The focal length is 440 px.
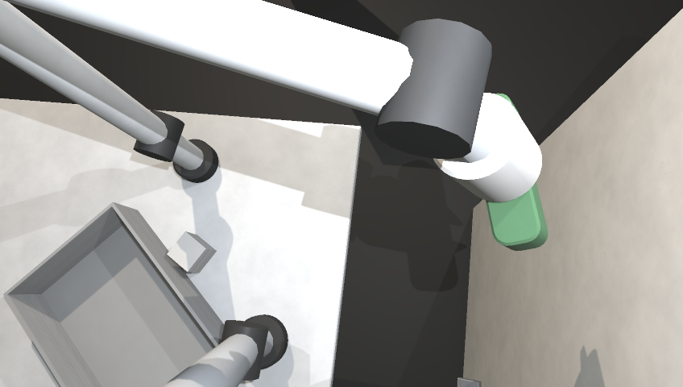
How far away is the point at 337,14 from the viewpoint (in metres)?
1.664

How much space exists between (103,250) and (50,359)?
0.626 feet

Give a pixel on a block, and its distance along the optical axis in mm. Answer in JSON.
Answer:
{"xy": [192, 252], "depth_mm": 739}

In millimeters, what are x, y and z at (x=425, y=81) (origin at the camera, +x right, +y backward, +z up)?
(45, -237, 60)

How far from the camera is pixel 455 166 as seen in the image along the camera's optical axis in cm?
32.1

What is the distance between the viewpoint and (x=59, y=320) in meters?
0.783

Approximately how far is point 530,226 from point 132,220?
64.5cm

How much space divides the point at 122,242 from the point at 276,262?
288mm

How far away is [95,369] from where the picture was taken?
759mm

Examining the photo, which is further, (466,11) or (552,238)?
(466,11)

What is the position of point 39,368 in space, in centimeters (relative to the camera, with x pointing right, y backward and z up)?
(-52.5, -77.2, -30.4)

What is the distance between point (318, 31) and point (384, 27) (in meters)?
1.493

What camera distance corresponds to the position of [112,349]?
76.3 centimetres

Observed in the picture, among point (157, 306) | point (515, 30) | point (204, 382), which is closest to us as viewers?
point (204, 382)

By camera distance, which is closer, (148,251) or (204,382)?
(204,382)

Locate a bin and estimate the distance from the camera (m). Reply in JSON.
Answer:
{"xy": [114, 307], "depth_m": 0.778}

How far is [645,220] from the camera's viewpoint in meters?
0.453

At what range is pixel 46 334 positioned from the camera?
73.2 centimetres

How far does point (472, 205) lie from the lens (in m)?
1.464
